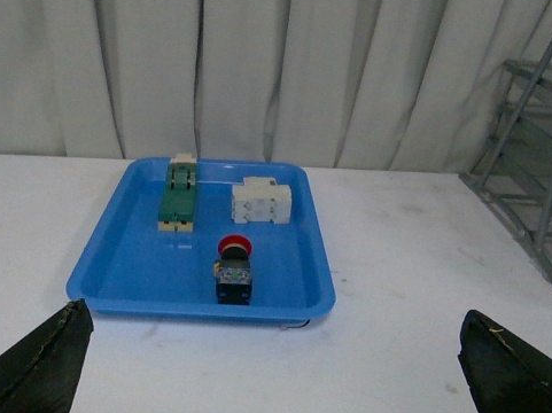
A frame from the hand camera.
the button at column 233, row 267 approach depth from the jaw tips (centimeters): 29.7
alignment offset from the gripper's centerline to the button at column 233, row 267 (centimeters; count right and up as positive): -0.2, -21.5
